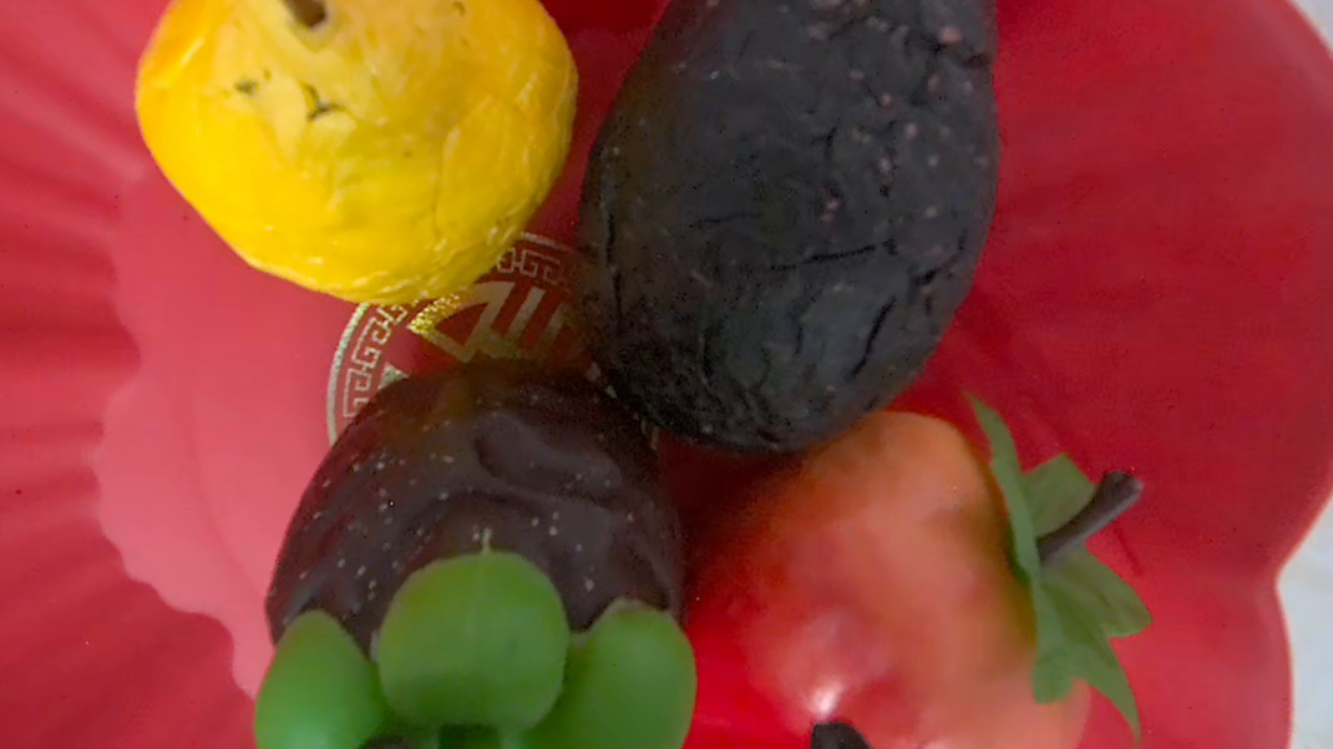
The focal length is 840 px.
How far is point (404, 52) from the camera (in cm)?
8.6
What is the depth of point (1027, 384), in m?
0.144
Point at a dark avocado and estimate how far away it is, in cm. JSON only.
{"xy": [792, 160], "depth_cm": 9.9}
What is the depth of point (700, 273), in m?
0.103
